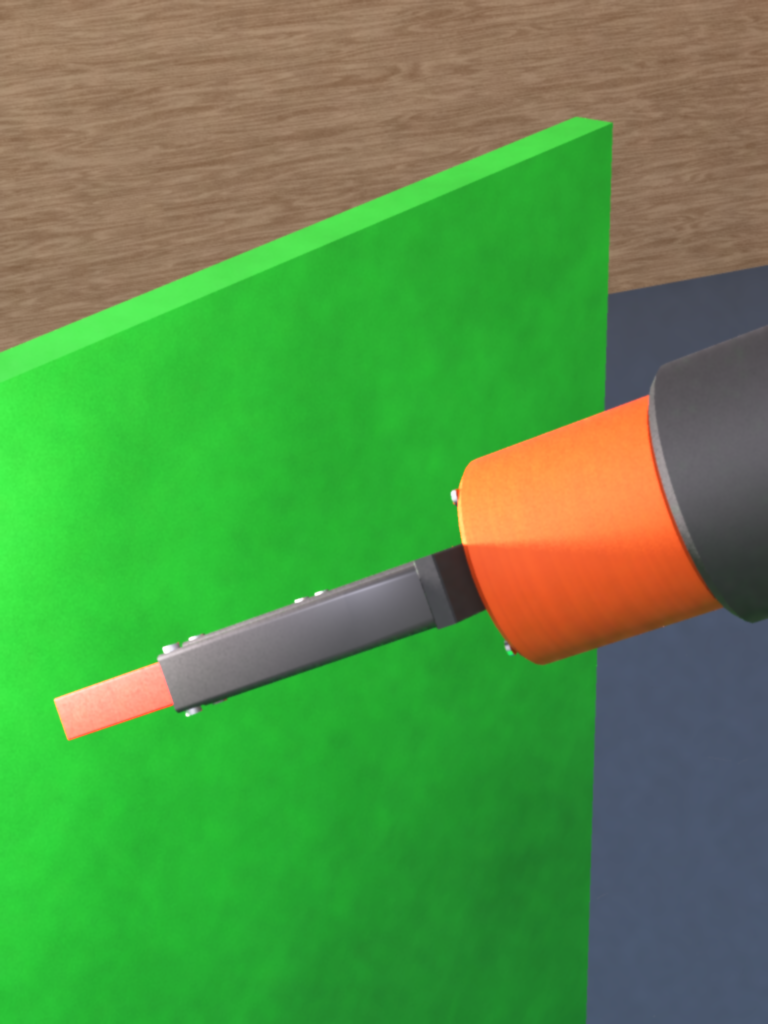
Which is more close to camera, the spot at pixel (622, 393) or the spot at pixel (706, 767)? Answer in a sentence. Of the spot at pixel (622, 393) and the spot at pixel (706, 767), the lower depth value goes to the spot at pixel (706, 767).
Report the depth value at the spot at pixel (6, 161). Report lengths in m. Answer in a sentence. The scene depth at the spot at pixel (6, 161) is 3.41m.
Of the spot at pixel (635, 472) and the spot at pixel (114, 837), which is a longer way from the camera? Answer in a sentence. In terms of distance to the camera, between the spot at pixel (635, 472) and the spot at pixel (114, 837) the larger belongs to the spot at pixel (114, 837).
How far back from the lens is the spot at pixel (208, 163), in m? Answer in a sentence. The z-distance from the camera to the spot at pixel (208, 163) is 3.57m.
